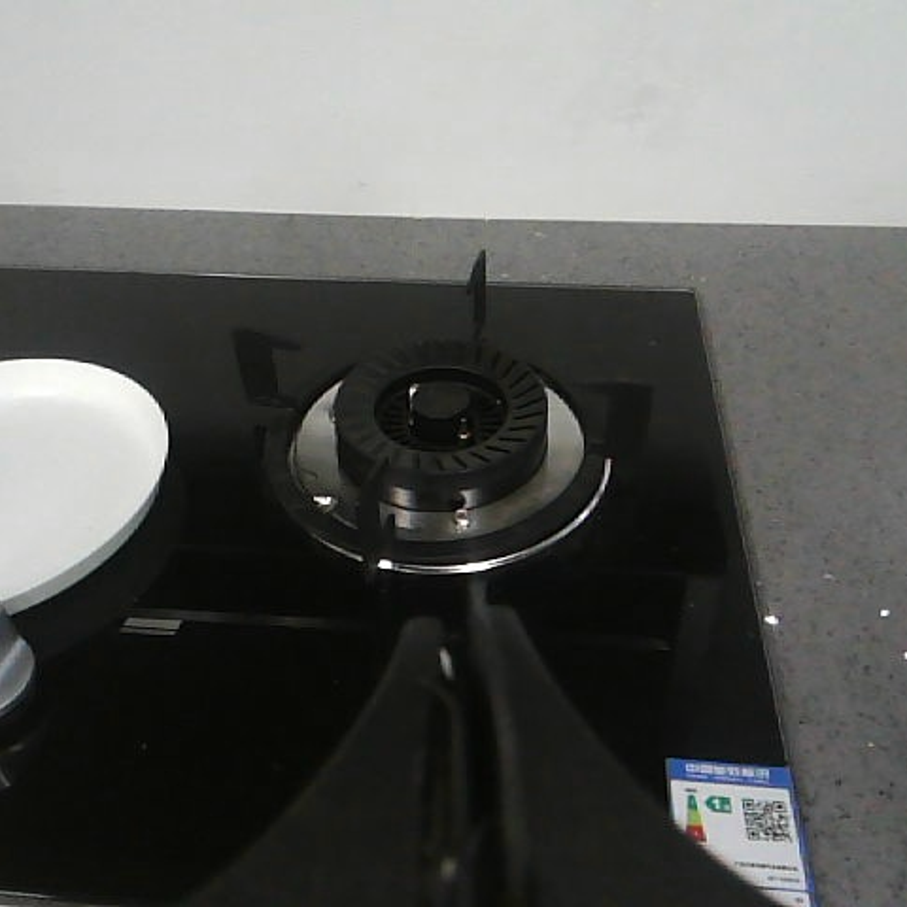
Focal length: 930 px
The distance separating the blue-edged sticker @ x=728, y=817 from the fingertips is 26.4 cm.
